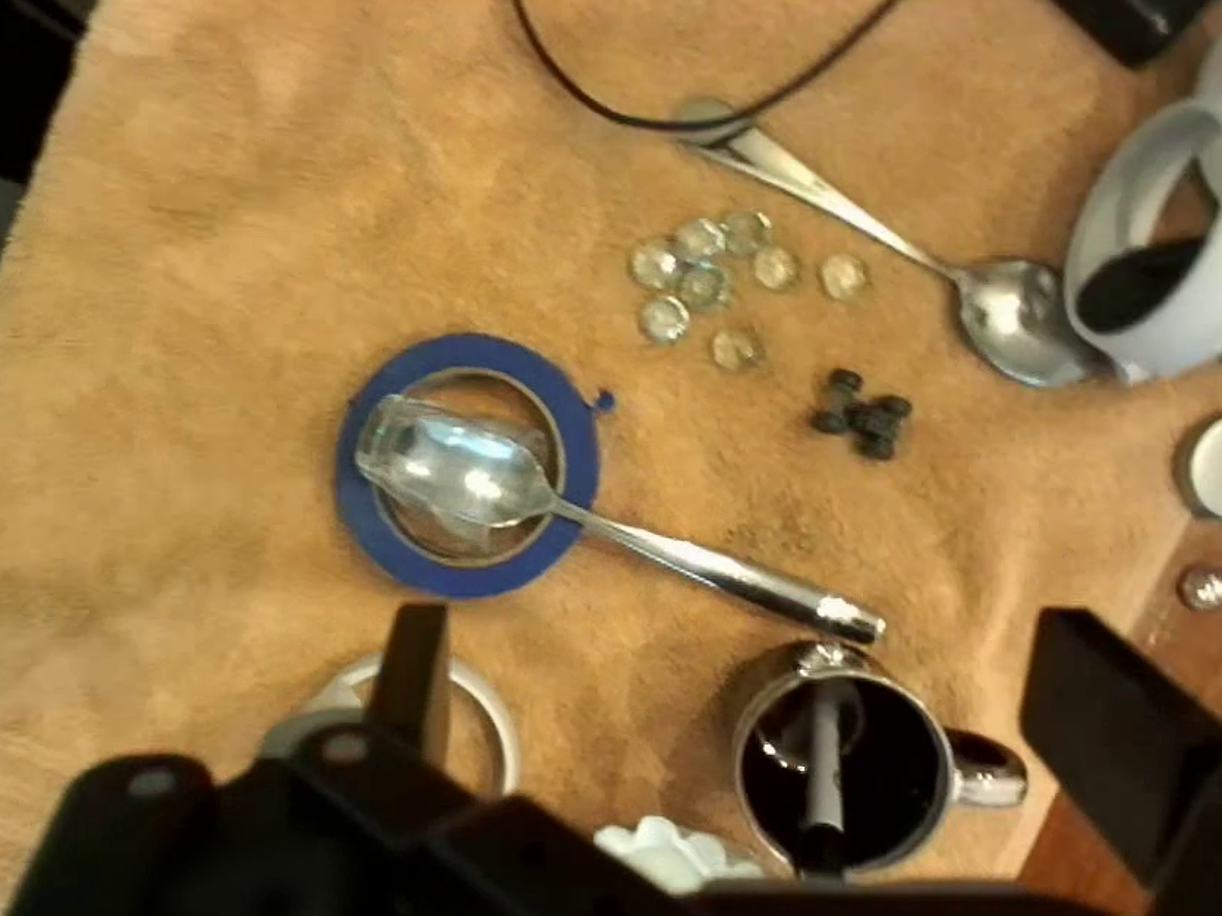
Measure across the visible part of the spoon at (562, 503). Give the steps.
Real size: about 20.9 cm
Opposite edges: (362, 435), (858, 605)
Size in pixels = sqrt((858 - 362)^2 + (605 - 435)^2) = 524 px
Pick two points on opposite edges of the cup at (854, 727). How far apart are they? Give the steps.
Real size: about 7.7 cm
Opposite edges: (814, 644), (913, 850)
Size in pixels = sqrt((913 - 814)^2 + (850 - 644)^2) = 229 px
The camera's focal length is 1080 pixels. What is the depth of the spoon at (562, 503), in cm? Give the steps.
Distance = focal length * real size / size in pixels = 1080 * 20.9 / 524 = 43.1 cm
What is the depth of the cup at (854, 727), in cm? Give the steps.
Distance = focal length * real size / size in pixels = 1080 * 7.7 / 229 = 36.3 cm
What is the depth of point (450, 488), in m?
0.41
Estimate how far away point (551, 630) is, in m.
0.46
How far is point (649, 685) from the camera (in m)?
0.46
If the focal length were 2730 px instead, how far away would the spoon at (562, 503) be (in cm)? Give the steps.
Distance = focal length * real size / size in pixels = 2730 * 20.9 / 524 = 108.9 cm
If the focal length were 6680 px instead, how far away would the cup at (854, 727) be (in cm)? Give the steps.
Distance = focal length * real size / size in pixels = 6680 * 7.7 / 229 = 224.6 cm
